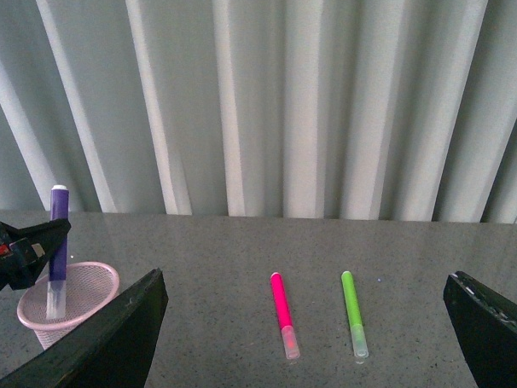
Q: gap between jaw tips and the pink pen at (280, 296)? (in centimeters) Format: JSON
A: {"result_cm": 36.2}
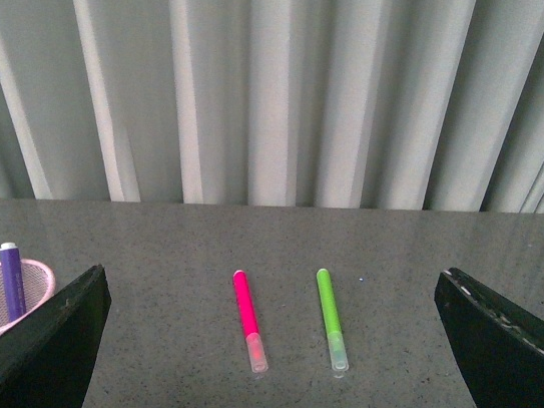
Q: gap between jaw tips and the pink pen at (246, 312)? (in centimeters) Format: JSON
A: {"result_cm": 34.8}
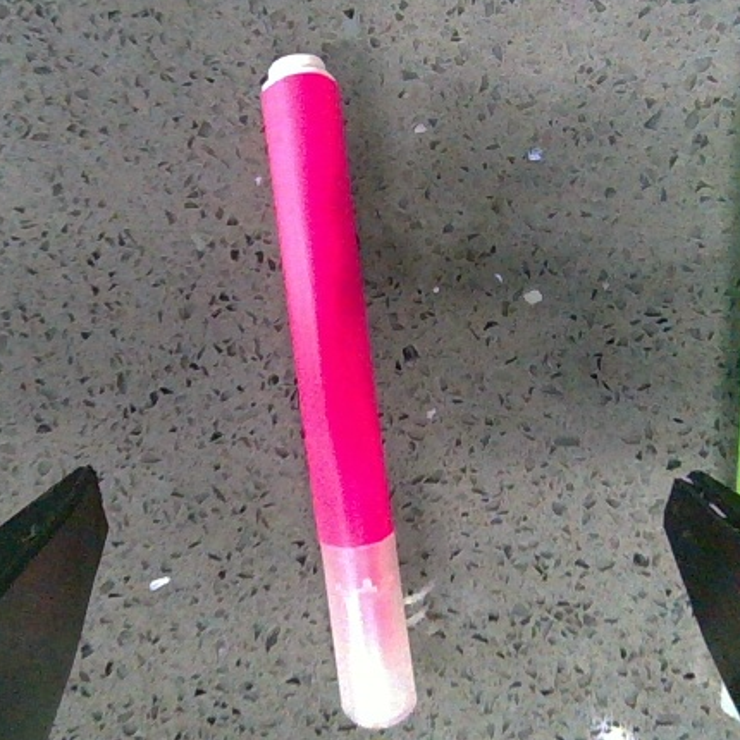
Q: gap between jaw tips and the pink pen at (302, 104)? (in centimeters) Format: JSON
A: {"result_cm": 7.2}
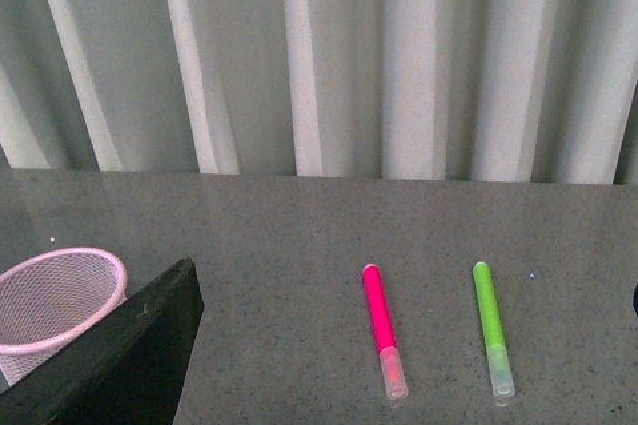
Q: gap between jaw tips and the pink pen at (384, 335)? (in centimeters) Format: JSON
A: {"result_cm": 34.1}
